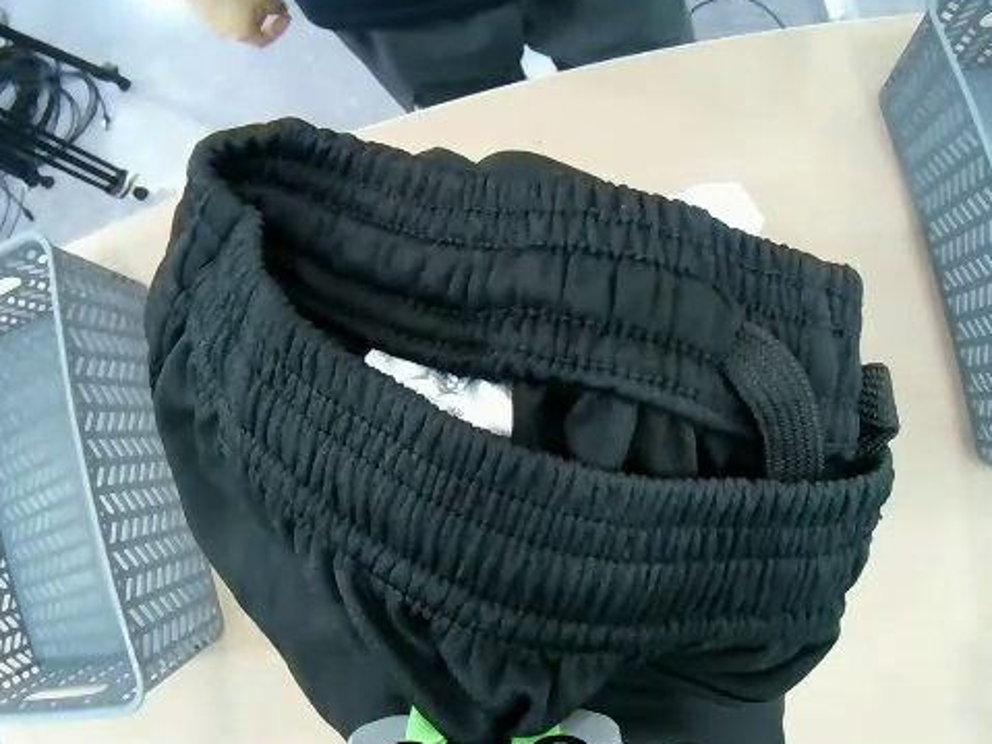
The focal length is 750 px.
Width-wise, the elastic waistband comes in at 3 in.
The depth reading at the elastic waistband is 4 in.
